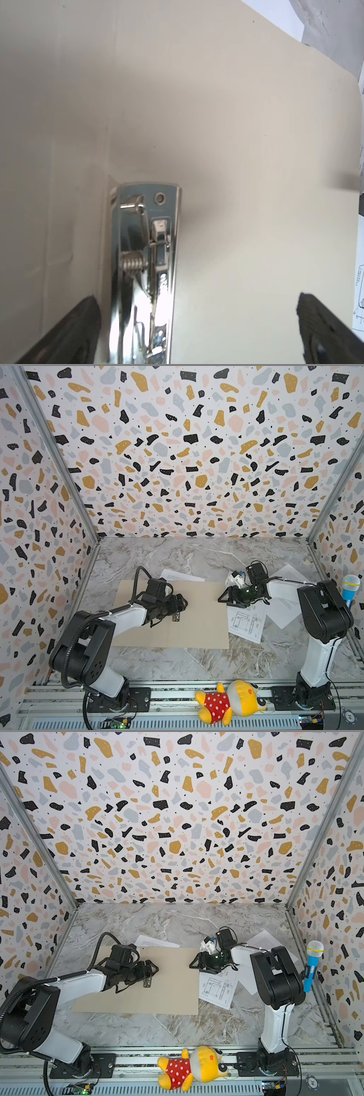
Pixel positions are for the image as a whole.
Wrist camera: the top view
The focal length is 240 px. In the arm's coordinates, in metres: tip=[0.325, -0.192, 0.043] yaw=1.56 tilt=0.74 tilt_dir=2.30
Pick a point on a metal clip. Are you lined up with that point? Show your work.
Metal clip: at (146, 264)
Where the gripper would land if it went straight down: (166, 287)
Gap right in the image ≈ -0.010 m
Gap up in the image ≈ 0.012 m
Image right, in the arm's axes = (cos(yaw), sin(yaw)) = (cos(1.56), sin(1.56)) = (0.011, 1.000)
Image up, in the arm's axes = (-sin(yaw), cos(yaw)) = (-1.000, 0.011)
Move = gap right * image right + gap up * image up = -0.010 * (0.011, 1.000) + 0.012 * (-1.000, 0.011) = (-0.012, -0.010) m
Target = tip + move = (0.325, -0.192) + (-0.012, -0.010) = (0.313, -0.202) m
Distance to move = sqrt((-0.012)^2 + (-0.010)^2) = 0.016 m
Lined up (within 0.02 m)? 0.016 < 0.02, so yes
